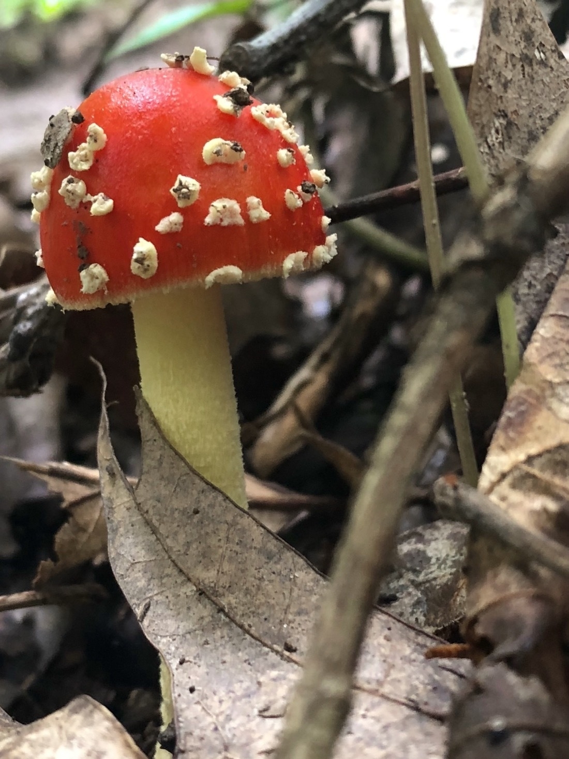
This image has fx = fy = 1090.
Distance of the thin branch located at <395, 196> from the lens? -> It's 16.4 centimetres away.
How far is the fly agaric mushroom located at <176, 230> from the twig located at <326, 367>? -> Looks like 8.2 centimetres.
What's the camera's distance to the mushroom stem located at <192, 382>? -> About 15.3 centimetres.
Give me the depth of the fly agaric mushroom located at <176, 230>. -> Looks like 13.5 centimetres.
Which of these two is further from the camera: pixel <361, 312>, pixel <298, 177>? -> Pixel <361, 312> is the farther one.
